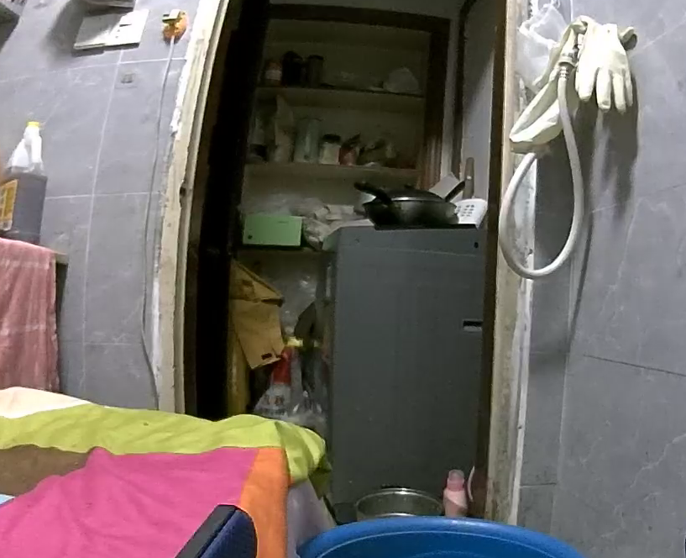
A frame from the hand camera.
What's the range from the camera to the spot at <412, 24>?
Answer: About 235.3 centimetres.
The spot at <374, 304> is how far from the camera?
Answer: About 137.9 centimetres.
Can you measure the spot at <293, 180> to the spot at <666, 58>?
Answer: About 177.8 centimetres.
Can you tell if the spot at <541, 350> is closer to the camera than the spot at <668, 503>? Answer yes or no.
Answer: No.
depth from camera for the spot at <666, 58>
Answer: About 70.0 centimetres.
Is the camera more than 110 centimetres away from the spot at <293, 180>? Answer yes or no.
Answer: Yes.
How far off is the spot at <201, 555> from whoever took this picture?
Answer: About 9.0 centimetres.
